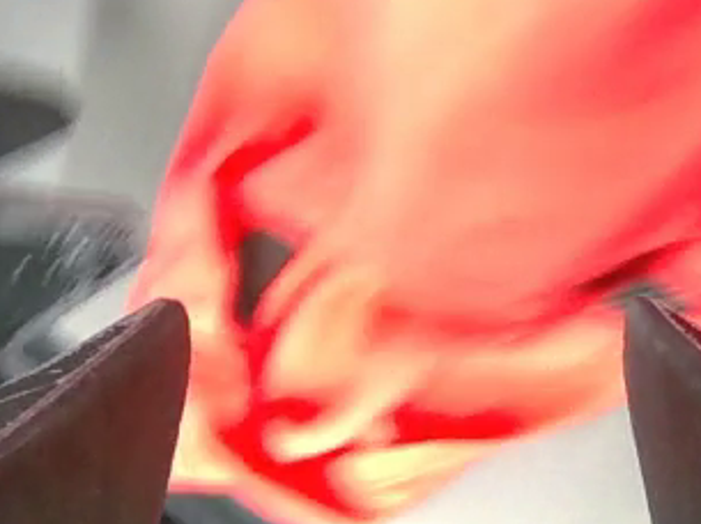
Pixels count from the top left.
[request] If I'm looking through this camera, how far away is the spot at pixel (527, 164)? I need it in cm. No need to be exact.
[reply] about 17 centimeters
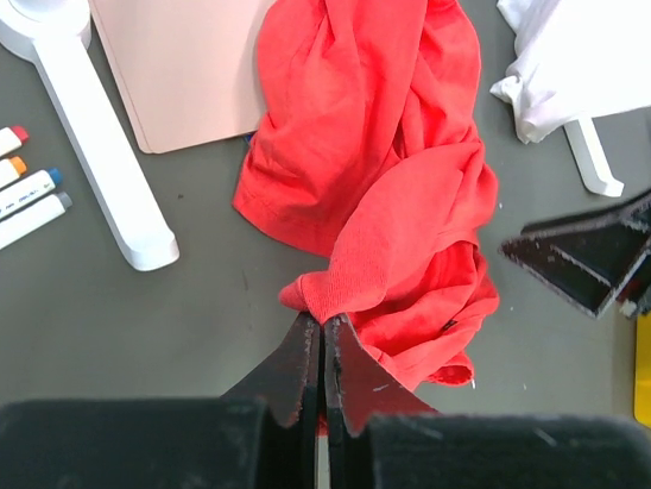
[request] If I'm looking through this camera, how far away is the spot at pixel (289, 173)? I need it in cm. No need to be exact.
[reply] about 33 centimeters
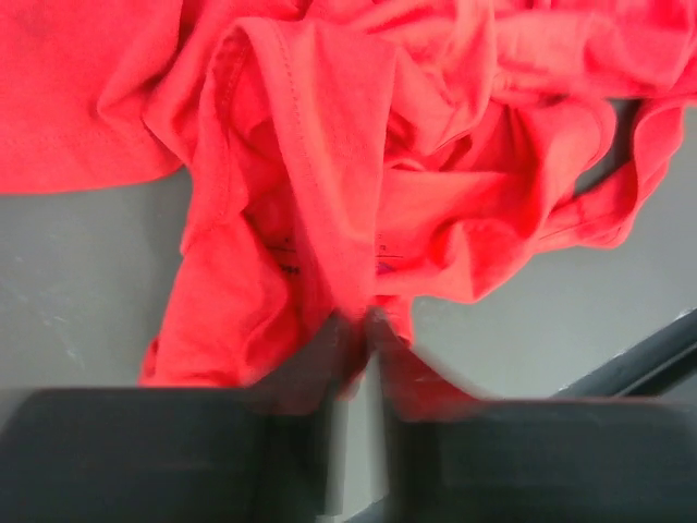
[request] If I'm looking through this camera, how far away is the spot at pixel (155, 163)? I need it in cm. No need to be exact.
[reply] about 17 centimeters
